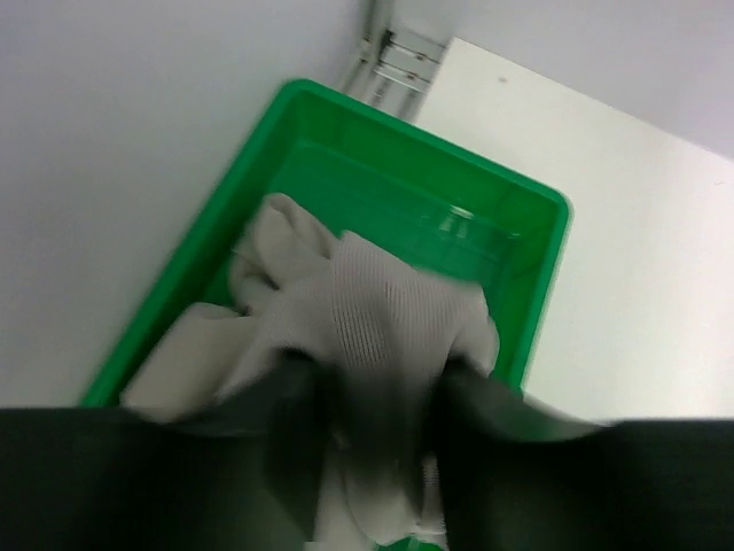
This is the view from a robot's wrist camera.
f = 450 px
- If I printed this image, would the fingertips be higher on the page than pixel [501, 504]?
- Yes.
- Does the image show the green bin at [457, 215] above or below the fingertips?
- The green bin at [457, 215] appears above the fingertips in the image.
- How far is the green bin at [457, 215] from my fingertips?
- The fingertips are 0.263 m from the green bin.
